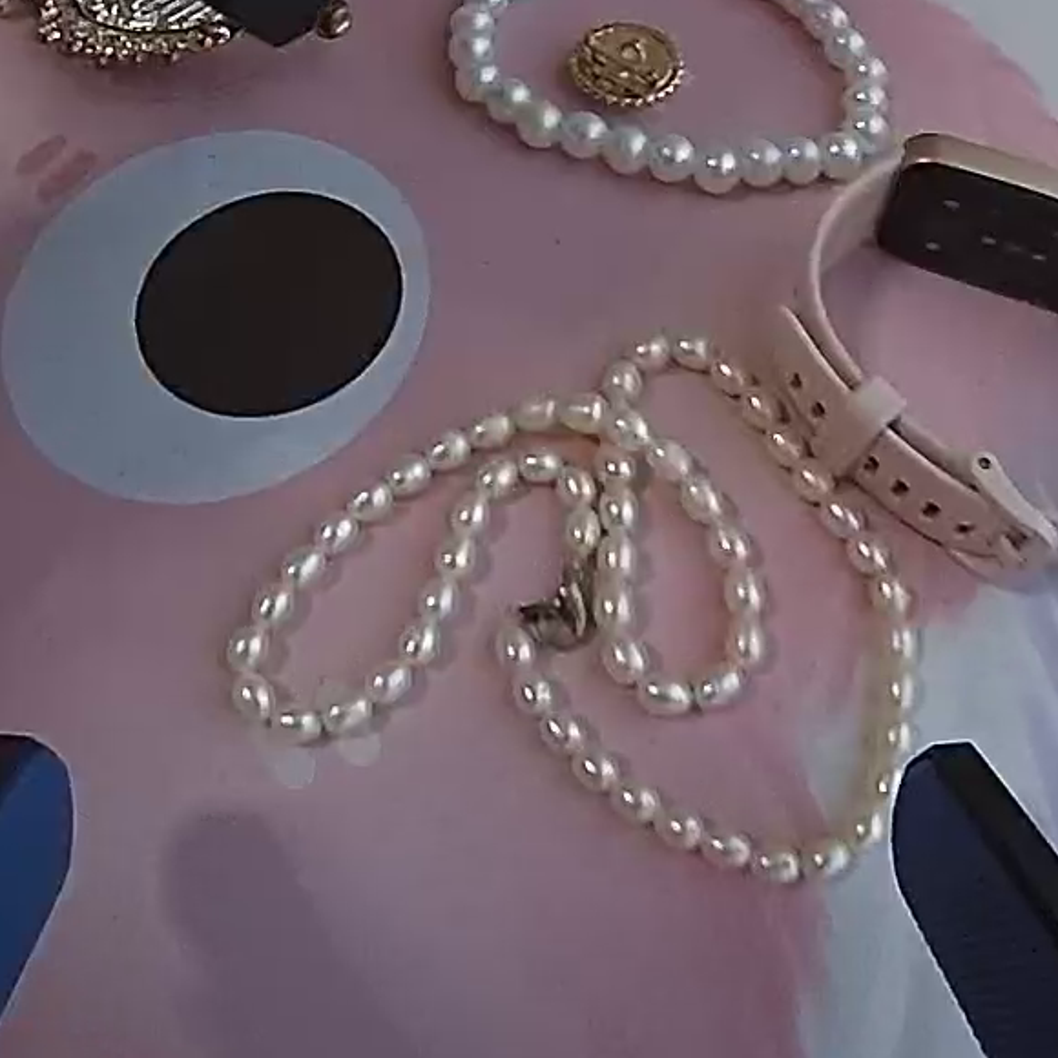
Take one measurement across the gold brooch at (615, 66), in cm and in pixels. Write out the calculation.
Actual size ≈ 2.1 cm
Endpoints: (564, 66), (683, 66)
Size in the image = 683 - 564 = 119 px
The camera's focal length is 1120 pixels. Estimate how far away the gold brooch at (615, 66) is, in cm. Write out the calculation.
Depth = focal length × actual size / size in the image = 1120 × 2.1 / 119 = 19.8 cm
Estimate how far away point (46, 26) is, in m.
0.198
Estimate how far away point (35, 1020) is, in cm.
12.3
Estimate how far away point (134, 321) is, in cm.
17.0
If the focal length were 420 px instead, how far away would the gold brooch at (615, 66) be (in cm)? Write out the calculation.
Depth = focal length × actual size / size in the image = 420 × 2.1 / 119 = 7.4 cm
